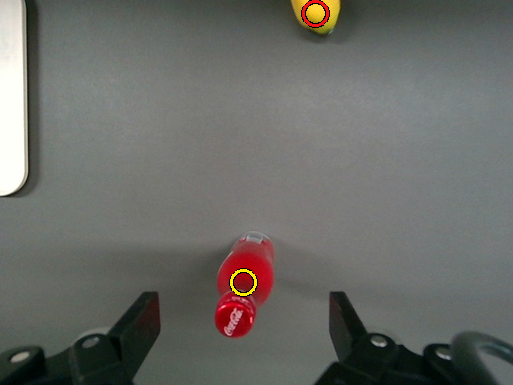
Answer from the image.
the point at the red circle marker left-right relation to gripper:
Right.
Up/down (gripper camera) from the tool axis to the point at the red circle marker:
Up.
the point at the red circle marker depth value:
13.2 inches.
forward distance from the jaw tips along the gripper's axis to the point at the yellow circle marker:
3.0 inches.
